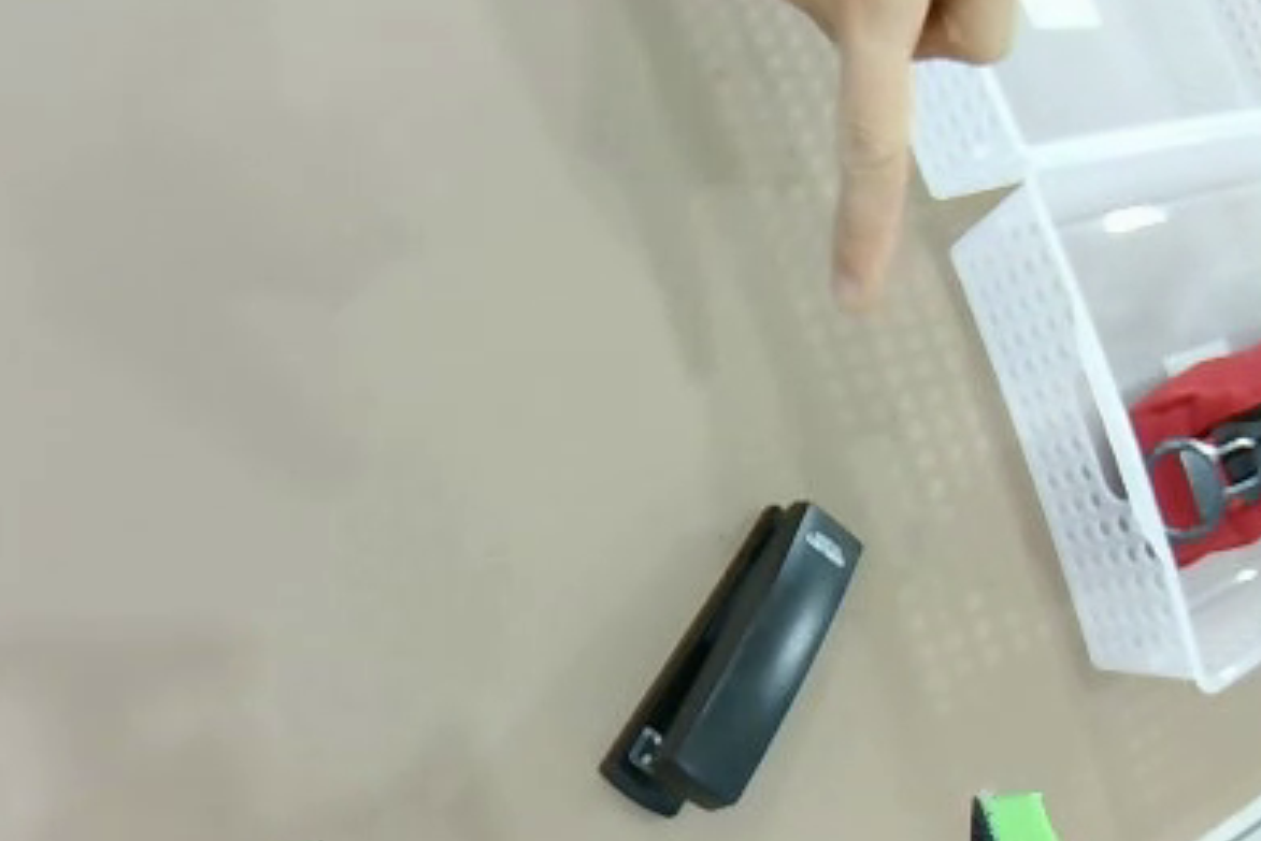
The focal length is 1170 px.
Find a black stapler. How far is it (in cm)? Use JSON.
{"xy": [698, 739], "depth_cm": 36.4}
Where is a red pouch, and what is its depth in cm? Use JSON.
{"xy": [1191, 407], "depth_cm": 42.5}
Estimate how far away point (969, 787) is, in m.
0.44
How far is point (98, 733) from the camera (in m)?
0.37
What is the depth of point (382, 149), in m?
0.42
